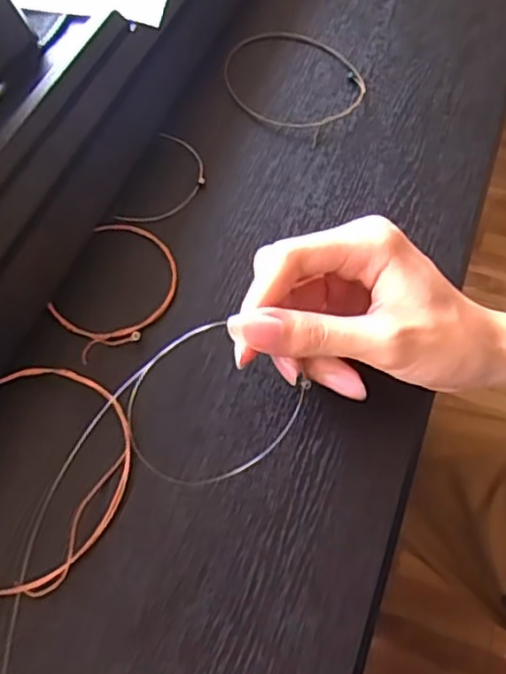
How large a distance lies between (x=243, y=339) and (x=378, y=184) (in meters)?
0.17

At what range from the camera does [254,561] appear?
0.978 ft

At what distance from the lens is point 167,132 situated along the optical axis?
0.37 meters

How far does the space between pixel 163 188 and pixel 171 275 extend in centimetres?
5.6

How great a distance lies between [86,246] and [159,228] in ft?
0.13

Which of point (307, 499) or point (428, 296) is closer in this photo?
point (428, 296)

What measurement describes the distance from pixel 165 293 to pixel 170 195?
61 mm

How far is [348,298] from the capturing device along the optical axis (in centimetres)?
30.5

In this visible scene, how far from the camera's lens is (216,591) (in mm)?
293

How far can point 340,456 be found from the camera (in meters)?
0.32

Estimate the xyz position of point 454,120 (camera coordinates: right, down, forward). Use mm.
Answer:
(132, -142, 397)

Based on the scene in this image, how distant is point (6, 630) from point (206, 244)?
0.19m

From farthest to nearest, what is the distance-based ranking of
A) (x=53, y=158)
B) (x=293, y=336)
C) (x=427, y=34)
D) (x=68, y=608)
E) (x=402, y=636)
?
1. (x=402, y=636)
2. (x=427, y=34)
3. (x=53, y=158)
4. (x=68, y=608)
5. (x=293, y=336)

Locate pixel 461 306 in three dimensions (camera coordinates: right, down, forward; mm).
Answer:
(94, -14, 283)

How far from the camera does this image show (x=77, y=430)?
30.9cm

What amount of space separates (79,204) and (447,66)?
262 millimetres

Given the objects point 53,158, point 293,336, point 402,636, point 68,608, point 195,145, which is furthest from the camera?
point 402,636

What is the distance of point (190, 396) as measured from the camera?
1.060 ft

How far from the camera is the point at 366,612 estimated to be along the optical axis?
295 millimetres

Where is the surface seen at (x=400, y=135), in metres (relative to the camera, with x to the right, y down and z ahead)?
(0.094, -0.128, 0.388)

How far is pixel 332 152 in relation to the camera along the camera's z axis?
38.0 cm

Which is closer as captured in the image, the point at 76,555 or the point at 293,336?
the point at 293,336

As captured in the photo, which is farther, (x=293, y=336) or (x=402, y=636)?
(x=402, y=636)
